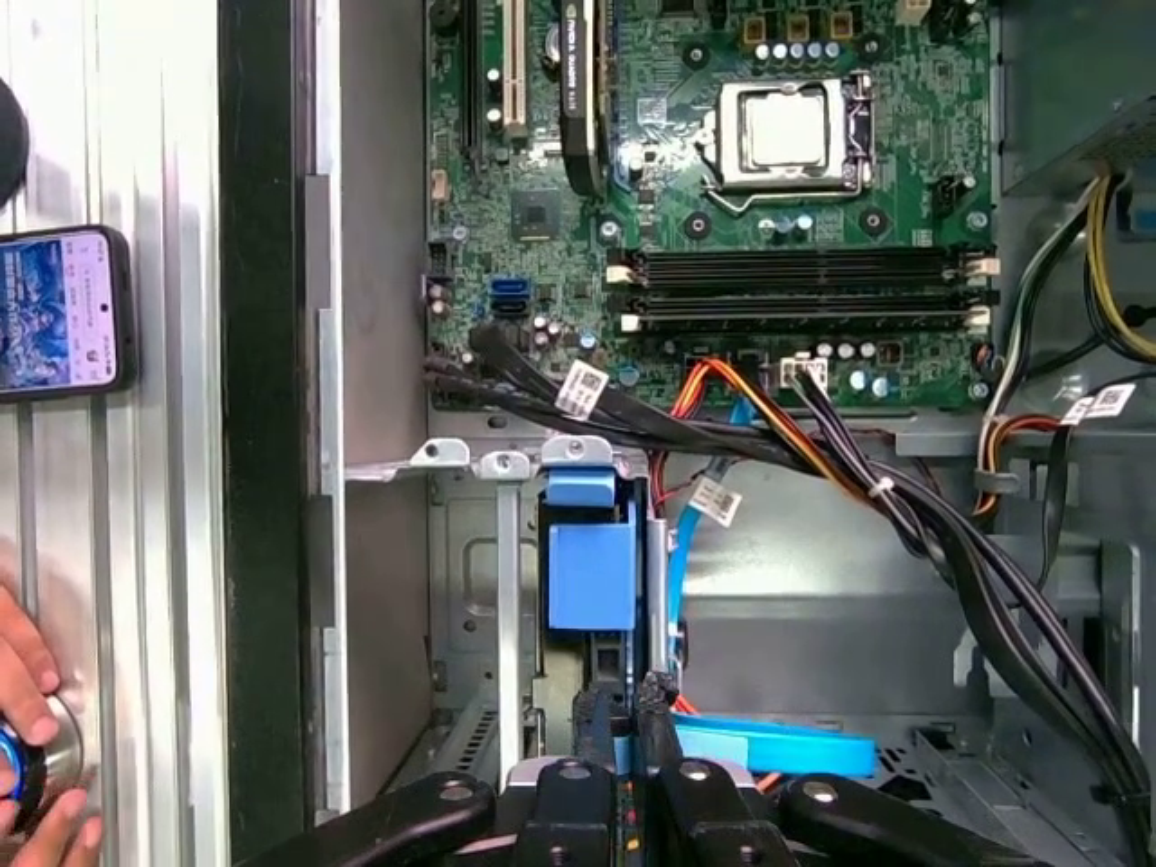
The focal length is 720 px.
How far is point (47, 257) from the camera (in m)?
0.337
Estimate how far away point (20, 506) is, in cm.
35.4
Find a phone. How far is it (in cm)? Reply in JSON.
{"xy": [64, 313], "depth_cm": 33.7}
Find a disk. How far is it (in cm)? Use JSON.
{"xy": [595, 575], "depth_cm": 17.6}
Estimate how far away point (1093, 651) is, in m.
0.307
